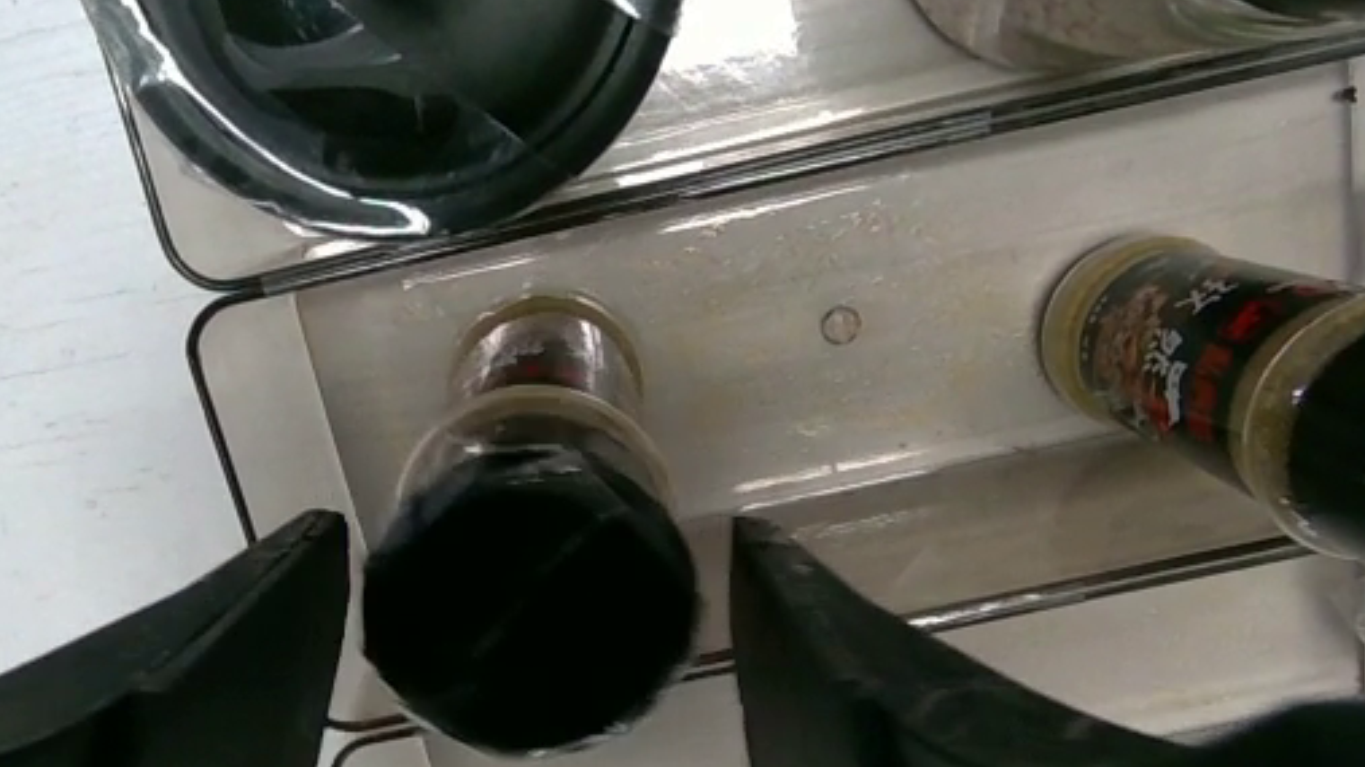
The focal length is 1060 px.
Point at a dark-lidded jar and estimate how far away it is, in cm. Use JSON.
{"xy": [1301, 388], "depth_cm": 14.6}
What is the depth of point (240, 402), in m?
0.231
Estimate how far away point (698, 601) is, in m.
0.128
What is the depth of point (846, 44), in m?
0.211
